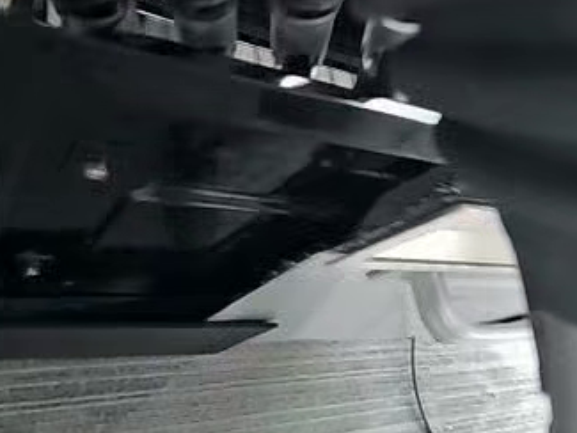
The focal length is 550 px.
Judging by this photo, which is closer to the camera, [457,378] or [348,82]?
[348,82]

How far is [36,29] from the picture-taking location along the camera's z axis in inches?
4.78

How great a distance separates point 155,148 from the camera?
0.168 meters

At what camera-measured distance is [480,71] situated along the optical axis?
68 mm

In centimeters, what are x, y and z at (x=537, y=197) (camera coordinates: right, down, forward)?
(3.2, -0.3, 7.2)

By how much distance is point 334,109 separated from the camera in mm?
157

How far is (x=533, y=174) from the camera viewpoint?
0.070 meters

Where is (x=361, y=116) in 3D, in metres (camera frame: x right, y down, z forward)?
(0.021, -0.030, 0.161)

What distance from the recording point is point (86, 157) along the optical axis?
16.9 centimetres

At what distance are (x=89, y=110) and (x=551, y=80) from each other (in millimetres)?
121

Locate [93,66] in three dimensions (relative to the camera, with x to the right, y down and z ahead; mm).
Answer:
(-47, -36, 133)

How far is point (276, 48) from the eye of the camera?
157 millimetres

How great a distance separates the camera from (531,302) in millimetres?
90

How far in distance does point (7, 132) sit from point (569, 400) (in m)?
0.148

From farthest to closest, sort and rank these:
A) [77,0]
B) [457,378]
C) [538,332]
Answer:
[457,378] → [77,0] → [538,332]

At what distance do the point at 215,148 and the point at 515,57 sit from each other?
11.8 centimetres

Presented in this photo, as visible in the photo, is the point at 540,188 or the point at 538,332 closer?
the point at 540,188

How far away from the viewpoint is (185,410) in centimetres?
69.7

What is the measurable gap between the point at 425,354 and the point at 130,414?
1.561 ft

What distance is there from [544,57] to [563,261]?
0.103 feet

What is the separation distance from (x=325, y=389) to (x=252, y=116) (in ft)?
2.322

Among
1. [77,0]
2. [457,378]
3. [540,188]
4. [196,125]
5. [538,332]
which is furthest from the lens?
[457,378]

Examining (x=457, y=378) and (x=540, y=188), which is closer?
(x=540, y=188)
